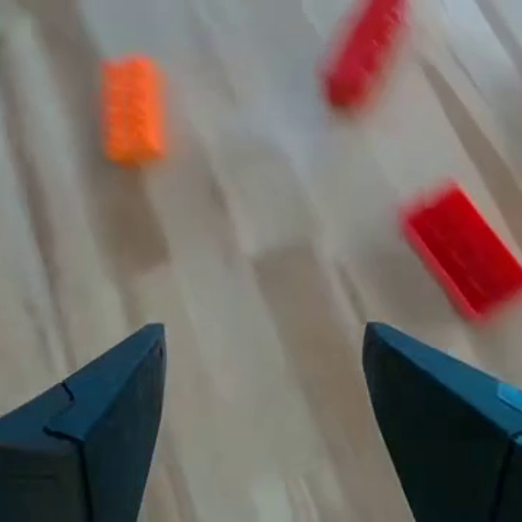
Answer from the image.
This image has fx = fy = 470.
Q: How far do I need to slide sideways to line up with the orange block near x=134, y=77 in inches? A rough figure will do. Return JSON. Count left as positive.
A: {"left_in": 3}
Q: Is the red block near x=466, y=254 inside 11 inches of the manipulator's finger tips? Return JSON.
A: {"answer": true}
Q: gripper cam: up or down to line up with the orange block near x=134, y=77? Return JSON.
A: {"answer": "up"}
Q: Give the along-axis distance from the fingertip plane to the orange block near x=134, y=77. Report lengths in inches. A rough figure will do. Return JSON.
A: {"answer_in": 9}
